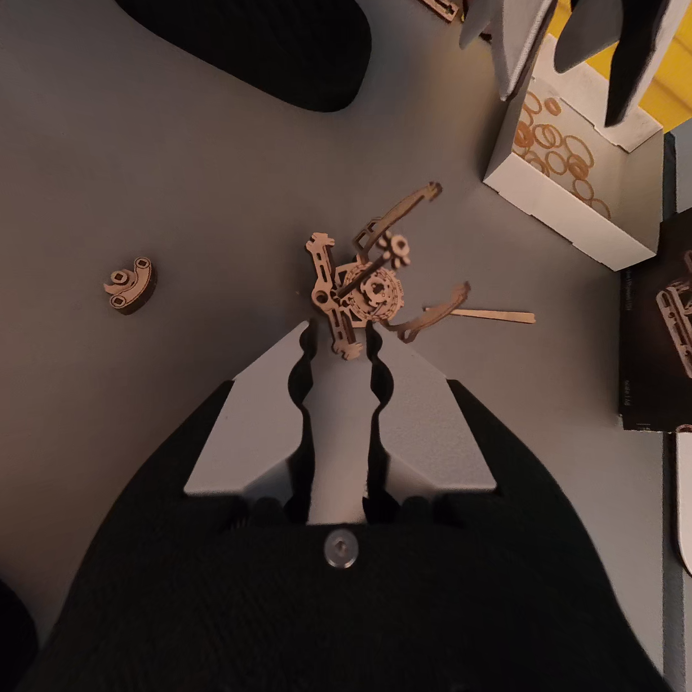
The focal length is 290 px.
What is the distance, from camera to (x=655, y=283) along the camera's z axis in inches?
10.30

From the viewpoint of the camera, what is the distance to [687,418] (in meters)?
0.209

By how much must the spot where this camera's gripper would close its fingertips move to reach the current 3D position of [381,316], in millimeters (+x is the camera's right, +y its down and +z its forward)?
(22, -4, 17)

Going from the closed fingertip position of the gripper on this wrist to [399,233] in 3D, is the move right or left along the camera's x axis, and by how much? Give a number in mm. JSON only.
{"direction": "right", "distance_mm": 44}

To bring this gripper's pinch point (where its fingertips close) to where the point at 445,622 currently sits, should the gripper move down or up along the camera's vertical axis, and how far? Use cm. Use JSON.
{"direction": "down", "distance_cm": 5.3}

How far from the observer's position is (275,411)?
0.083 metres

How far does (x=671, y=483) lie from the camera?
25.4 cm

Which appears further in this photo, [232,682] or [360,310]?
[360,310]

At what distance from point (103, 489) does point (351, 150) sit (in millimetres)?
269

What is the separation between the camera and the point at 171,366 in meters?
0.160

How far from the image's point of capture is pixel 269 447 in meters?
0.072

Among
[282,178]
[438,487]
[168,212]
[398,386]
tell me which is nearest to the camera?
[438,487]

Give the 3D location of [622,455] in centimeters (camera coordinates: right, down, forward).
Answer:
(23.1, 9.2, 24.3)

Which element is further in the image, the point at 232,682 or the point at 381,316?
the point at 381,316

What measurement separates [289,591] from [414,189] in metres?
0.265

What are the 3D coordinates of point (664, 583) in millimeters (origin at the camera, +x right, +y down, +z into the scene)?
(248, 185, 226)

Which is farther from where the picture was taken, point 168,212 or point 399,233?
point 399,233

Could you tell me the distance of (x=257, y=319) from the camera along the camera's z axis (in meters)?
0.179

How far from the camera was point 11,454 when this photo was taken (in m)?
0.132

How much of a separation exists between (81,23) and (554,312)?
15.87 inches

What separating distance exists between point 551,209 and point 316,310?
238 millimetres

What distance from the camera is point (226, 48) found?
200 millimetres

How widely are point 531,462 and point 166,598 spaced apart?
76 millimetres

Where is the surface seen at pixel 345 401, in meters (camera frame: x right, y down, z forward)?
(0.000, 0.035, 0.184)

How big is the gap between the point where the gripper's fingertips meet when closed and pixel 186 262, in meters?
0.103

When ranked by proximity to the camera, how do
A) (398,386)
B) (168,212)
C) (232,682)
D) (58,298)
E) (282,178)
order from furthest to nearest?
(282,178)
(168,212)
(58,298)
(398,386)
(232,682)

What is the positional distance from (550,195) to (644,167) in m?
0.178
